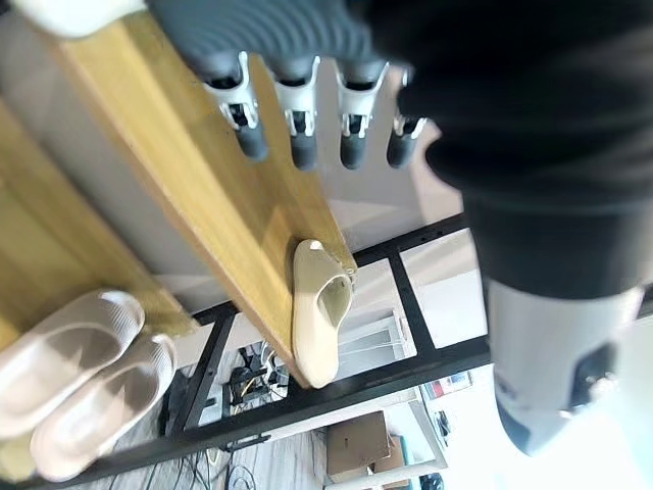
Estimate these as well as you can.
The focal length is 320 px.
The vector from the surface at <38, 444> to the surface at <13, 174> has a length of 36.5 cm.
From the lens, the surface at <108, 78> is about 20.7 cm away.
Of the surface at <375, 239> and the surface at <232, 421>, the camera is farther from the surface at <375, 239>.
